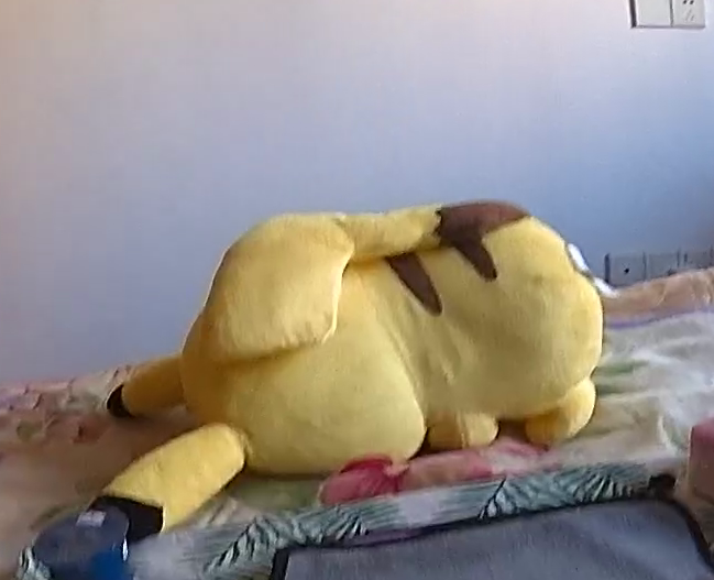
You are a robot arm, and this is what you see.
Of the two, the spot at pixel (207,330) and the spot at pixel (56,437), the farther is the spot at pixel (56,437).
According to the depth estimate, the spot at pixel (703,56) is 64.6 inches from the camera.
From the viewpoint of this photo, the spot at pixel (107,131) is 64.7 inches away.
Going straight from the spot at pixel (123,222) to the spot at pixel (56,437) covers 36.0 inches.
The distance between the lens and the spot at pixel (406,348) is 28.0 inches.
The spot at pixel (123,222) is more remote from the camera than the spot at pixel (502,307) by 39.0 inches.
